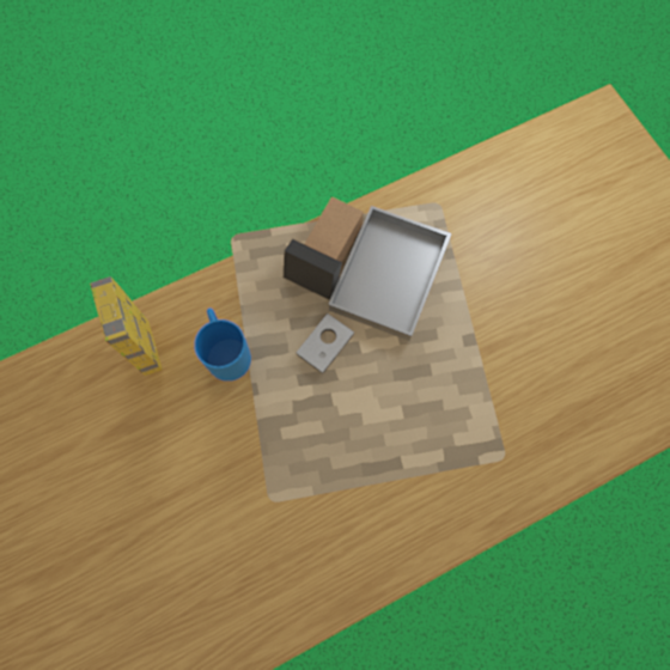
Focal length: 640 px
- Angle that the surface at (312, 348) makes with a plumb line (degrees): 89
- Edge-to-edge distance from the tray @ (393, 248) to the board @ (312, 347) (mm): 10
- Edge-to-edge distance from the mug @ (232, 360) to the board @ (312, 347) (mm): 69
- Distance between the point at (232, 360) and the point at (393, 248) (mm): 314
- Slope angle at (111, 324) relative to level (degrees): 0
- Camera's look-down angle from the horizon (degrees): 72
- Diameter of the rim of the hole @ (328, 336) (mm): 26
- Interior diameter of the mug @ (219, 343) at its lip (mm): 67
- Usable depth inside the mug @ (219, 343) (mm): 81
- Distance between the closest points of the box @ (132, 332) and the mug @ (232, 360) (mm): 67
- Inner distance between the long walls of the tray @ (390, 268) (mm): 128
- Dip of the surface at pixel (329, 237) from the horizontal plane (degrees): 0
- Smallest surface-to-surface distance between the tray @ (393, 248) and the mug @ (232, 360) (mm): 138
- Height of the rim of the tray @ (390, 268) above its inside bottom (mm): 25
